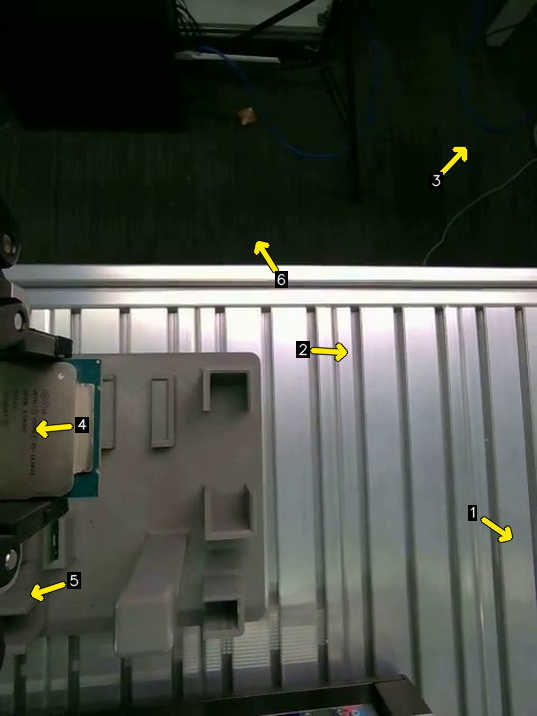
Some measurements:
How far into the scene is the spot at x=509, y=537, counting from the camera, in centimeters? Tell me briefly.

Estimated at 39.4cm.

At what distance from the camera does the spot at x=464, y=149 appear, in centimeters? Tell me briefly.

The depth is 137.7cm.

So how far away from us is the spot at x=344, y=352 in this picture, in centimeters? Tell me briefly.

It's roughly 38.9cm from the lens.

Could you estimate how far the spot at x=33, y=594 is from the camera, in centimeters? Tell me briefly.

The depth is 32.7cm.

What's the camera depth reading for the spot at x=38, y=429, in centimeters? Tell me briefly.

Close to 13.8cm.

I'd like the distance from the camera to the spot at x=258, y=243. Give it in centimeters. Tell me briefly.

128.7cm, roughly.

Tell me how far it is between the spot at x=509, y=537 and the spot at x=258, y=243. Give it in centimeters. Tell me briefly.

104.6cm or so.

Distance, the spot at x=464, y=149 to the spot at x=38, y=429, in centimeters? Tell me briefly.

About 157.8cm, straight-line.

